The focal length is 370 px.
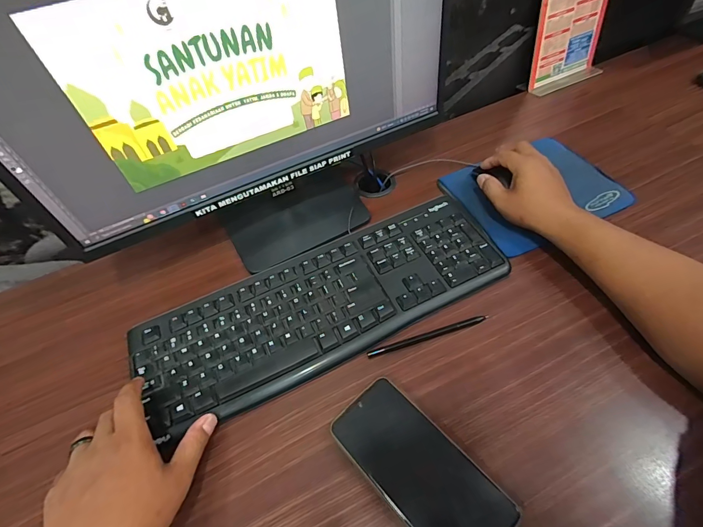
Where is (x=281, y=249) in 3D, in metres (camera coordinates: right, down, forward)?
(-0.094, -0.018, 0.503)

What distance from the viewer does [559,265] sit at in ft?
1.48

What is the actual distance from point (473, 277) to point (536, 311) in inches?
3.05

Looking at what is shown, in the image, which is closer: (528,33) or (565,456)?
(565,456)

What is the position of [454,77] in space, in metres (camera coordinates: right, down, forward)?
(0.179, -0.322, 0.639)

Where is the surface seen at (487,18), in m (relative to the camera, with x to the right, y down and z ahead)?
(0.216, -0.389, 0.584)

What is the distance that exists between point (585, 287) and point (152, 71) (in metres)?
0.51

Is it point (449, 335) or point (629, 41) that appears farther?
point (629, 41)

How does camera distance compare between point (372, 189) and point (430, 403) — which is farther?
point (372, 189)

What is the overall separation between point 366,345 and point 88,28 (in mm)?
380

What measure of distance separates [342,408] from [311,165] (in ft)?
0.99

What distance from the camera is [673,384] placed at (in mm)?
355

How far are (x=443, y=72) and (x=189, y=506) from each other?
564mm

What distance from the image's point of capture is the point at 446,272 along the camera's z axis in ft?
1.45

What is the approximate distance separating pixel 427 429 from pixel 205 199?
35.8 cm

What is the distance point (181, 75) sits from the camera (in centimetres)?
36.1

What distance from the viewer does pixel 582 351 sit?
15.09 inches

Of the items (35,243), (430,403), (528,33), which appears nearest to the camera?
(430,403)

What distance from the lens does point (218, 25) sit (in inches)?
13.74

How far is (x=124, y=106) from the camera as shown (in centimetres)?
35.6

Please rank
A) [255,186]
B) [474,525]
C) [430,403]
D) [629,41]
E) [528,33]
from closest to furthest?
1. [474,525]
2. [430,403]
3. [255,186]
4. [528,33]
5. [629,41]

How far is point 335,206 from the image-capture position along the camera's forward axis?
1.773 feet

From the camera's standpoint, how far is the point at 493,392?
36.9 centimetres
